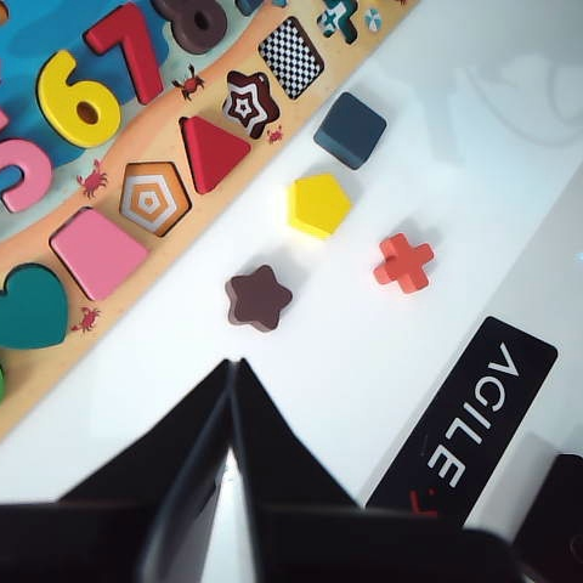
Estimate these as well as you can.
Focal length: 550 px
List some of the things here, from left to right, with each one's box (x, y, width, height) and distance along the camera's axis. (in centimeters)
- yellow number six: [36, 50, 85, 98]; 24.0 cm
- pink trapezoid block: [50, 208, 98, 92]; 24.1 cm
- red triangle block: [181, 117, 70, 77]; 26.6 cm
- brown star block: [223, 70, 58, 70]; 28.5 cm
- brown star block: [226, 265, 67, 67]; 27.4 cm
- yellow pentagon block: [288, 174, 64, 65]; 29.4 cm
- dark blue square block: [315, 92, 71, 78]; 30.6 cm
- red cross block: [374, 233, 60, 61]; 30.4 cm

